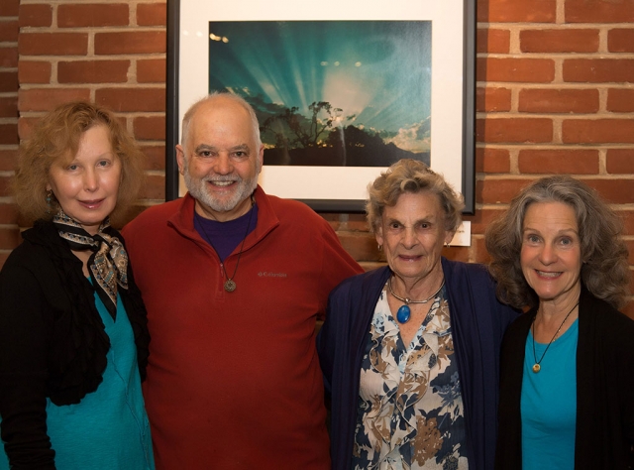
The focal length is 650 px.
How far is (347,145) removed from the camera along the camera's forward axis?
2.77m

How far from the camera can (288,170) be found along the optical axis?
2.80m

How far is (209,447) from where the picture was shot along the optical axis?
2.10 meters

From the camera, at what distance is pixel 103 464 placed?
1838 mm

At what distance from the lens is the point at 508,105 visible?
2719 mm

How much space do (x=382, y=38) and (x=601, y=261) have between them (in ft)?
4.36

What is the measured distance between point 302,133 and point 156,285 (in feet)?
3.12

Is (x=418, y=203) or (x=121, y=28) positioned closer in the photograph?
(x=418, y=203)

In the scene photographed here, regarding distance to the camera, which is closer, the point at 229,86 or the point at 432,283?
the point at 432,283

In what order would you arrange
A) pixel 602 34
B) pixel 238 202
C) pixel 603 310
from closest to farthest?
pixel 603 310, pixel 238 202, pixel 602 34

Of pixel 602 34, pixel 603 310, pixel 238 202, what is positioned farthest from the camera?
pixel 602 34

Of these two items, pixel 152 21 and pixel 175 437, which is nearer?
pixel 175 437

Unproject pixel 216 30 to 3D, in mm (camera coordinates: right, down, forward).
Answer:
(-428, -872, 2766)

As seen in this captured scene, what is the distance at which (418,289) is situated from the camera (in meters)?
2.17

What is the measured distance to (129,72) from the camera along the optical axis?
2.83 meters

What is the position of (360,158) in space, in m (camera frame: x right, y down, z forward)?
(0.18, -0.33, 2.77)

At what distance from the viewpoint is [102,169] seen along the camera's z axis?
1.95 meters

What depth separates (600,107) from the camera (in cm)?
269

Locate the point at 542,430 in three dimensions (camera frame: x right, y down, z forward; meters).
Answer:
(0.64, 0.56, 1.85)

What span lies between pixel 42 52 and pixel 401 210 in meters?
1.81

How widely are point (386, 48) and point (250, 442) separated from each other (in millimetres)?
1664

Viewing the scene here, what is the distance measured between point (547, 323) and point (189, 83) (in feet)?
5.72

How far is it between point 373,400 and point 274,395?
33cm
